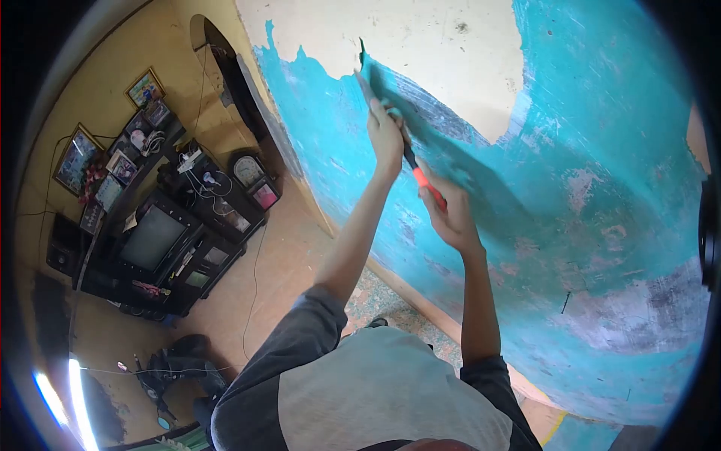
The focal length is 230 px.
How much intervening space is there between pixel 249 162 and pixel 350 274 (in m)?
2.177

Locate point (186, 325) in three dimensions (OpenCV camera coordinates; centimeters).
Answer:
(-191.5, 98.9, 178.5)

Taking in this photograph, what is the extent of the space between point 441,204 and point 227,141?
203.3 centimetres

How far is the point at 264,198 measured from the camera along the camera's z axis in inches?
92.77

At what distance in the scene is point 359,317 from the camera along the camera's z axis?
2.023 m

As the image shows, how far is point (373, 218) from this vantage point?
39.8 centimetres

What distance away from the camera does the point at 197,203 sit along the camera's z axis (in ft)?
5.024

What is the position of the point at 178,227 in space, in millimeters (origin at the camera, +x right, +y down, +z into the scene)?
(-1492, -47, 1407)

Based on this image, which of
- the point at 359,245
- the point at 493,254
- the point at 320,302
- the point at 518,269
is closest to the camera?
the point at 320,302

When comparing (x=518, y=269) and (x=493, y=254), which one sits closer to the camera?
(x=518, y=269)

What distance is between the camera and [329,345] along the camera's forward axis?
0.990ft

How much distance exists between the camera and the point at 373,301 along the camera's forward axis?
2102mm

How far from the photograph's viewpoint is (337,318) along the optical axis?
350 mm

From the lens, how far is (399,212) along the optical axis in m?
0.791

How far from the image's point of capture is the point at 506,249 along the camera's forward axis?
1.601 ft

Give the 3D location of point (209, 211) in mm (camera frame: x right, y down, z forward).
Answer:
(-1308, -182, 1622)

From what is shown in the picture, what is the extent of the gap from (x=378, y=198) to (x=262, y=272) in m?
2.222

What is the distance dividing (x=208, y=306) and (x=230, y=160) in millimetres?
1542

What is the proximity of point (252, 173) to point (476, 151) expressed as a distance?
231.7 cm

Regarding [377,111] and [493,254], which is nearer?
[377,111]

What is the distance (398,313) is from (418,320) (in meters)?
0.203

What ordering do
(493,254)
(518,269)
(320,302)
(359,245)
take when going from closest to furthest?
(320,302) → (359,245) → (518,269) → (493,254)
